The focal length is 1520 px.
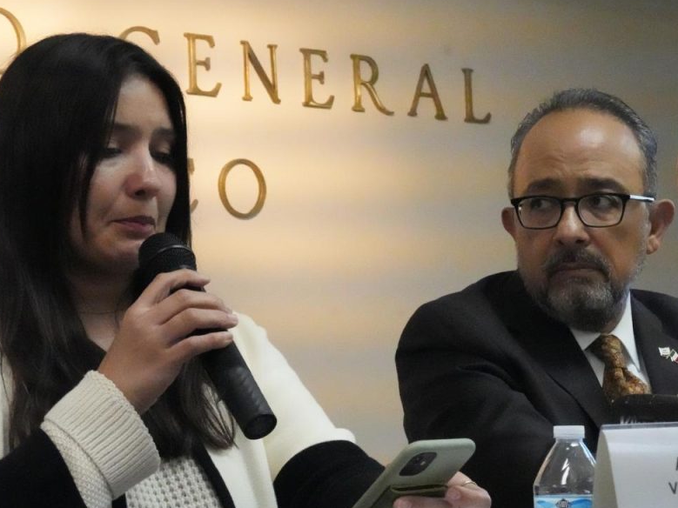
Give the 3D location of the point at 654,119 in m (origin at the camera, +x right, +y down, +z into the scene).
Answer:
(1.34, -0.57, 6.45)

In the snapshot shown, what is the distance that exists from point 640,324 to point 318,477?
2.71 feet

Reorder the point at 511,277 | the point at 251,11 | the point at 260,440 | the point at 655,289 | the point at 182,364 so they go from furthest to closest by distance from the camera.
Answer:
the point at 655,289, the point at 251,11, the point at 511,277, the point at 260,440, the point at 182,364

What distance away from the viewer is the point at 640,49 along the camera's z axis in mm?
6454

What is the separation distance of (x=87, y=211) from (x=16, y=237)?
0.09 metres

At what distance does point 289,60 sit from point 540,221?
115 inches

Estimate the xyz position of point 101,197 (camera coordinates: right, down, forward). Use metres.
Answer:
(-0.29, -0.07, 1.85)

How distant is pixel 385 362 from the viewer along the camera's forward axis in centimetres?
544

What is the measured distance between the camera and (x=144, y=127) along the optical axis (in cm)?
191

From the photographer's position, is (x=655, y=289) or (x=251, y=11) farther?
(x=655, y=289)

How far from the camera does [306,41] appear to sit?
17.7 feet

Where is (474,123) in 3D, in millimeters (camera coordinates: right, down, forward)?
(526, -504, 5889)

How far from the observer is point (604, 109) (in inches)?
102

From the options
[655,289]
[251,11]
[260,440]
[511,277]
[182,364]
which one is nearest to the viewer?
[182,364]

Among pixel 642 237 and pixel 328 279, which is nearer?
pixel 642 237

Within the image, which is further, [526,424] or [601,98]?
[601,98]

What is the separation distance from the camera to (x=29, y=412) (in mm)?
1707

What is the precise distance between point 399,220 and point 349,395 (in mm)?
707

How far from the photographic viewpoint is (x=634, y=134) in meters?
2.60

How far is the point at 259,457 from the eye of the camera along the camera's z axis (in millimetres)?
1899

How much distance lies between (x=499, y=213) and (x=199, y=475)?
4200mm

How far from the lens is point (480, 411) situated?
2247mm

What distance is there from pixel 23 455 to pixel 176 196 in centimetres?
55
